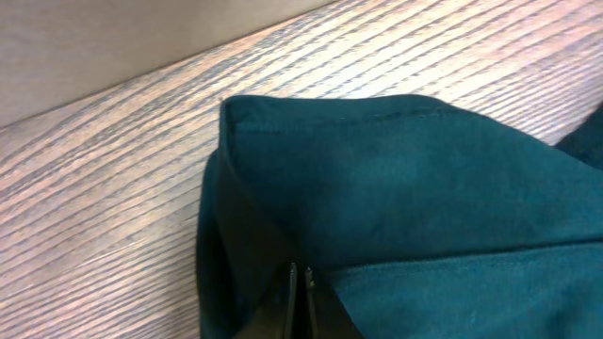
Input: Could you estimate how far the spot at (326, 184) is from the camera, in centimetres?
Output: Approximately 15.0 centimetres
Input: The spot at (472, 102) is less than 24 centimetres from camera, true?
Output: Yes
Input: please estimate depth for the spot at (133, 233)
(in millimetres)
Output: Approximately 151 millimetres
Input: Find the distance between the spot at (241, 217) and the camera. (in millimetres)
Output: Approximately 141 millimetres
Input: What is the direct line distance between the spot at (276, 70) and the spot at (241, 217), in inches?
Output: Approximately 3.2 inches
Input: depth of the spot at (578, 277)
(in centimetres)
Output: Approximately 14.4 centimetres
